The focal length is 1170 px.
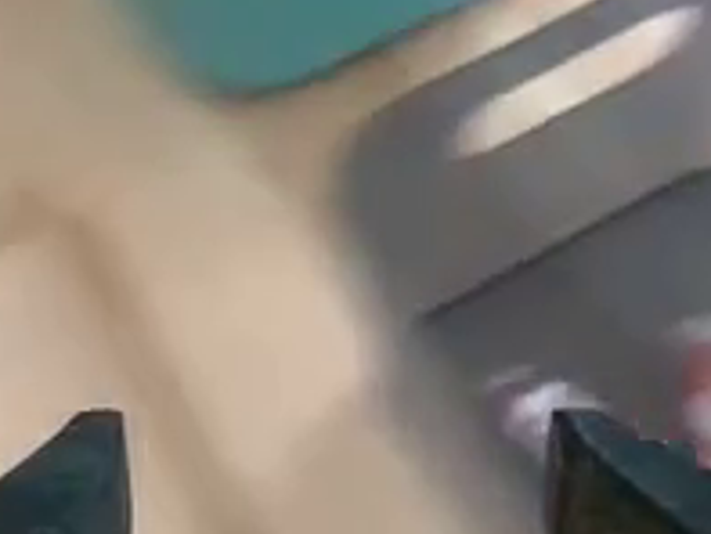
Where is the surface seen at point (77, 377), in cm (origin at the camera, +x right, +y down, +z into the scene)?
(-7.0, 2.8, 29.2)

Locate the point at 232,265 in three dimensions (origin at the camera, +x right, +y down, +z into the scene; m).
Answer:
(-0.033, -0.001, 0.307)

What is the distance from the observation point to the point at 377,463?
0.280m

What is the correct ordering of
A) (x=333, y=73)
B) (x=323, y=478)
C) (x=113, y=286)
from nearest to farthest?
1. (x=323, y=478)
2. (x=113, y=286)
3. (x=333, y=73)

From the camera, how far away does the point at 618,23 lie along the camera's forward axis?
25.3 centimetres

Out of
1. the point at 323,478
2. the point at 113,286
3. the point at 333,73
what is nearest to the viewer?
the point at 323,478

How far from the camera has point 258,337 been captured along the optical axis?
29.7 cm

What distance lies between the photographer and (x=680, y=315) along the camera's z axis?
0.296 m

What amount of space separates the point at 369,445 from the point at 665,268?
8.7cm

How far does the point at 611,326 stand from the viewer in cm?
29.5

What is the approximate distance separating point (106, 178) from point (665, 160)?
14.7 centimetres

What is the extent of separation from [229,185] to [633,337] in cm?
11.2

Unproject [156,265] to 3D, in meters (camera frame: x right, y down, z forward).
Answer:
(-0.053, -0.001, 0.307)

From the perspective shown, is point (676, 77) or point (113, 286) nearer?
point (676, 77)

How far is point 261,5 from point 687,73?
10.2 centimetres

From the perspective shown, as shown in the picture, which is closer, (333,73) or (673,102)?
(673,102)

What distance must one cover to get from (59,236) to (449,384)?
11.1 centimetres

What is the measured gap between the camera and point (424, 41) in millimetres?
342

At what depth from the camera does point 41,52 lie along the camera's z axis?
34.3 centimetres

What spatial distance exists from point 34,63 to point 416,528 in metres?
0.175

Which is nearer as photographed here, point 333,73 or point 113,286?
point 113,286

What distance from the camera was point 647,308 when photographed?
0.297m

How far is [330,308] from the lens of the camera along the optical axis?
30.1cm
